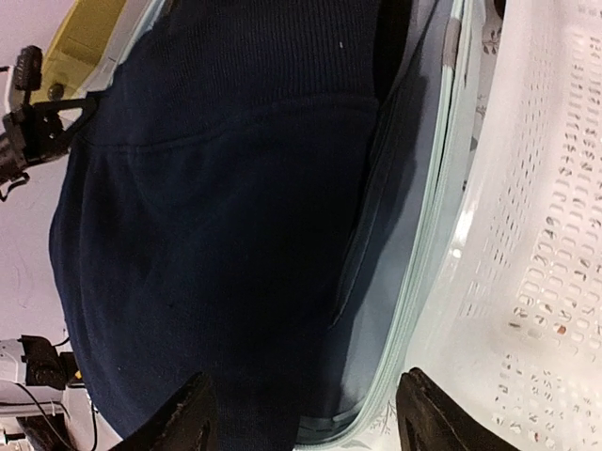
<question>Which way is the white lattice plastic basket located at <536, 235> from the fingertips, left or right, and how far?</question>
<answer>6.3 inches right.</answer>
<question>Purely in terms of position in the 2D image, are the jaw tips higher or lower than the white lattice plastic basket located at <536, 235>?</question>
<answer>Lower.</answer>
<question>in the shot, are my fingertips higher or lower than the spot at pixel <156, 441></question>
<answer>Higher.</answer>
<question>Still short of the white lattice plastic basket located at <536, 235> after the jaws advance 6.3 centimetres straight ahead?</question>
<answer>Yep.</answer>
